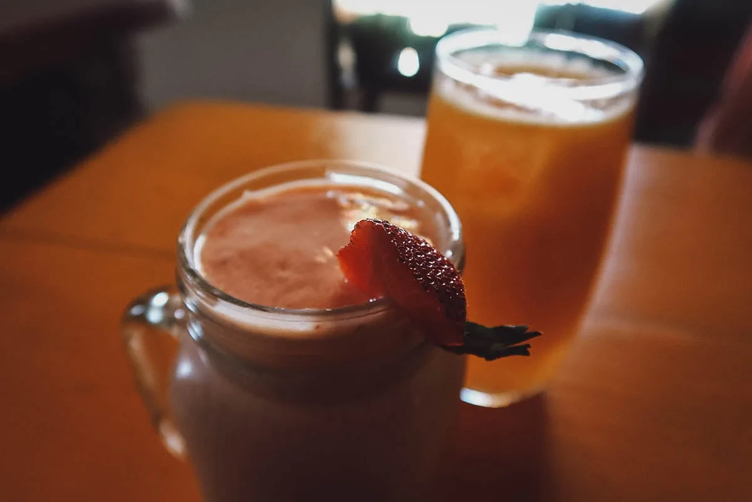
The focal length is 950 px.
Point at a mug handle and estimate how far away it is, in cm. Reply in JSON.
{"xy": [155, 355], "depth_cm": 27.6}
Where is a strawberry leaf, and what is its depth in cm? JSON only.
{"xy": [494, 341], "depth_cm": 22.1}
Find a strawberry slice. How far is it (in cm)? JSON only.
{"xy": [422, 290], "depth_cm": 21.0}
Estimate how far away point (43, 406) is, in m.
0.29
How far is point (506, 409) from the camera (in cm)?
30.7
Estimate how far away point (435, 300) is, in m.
0.21
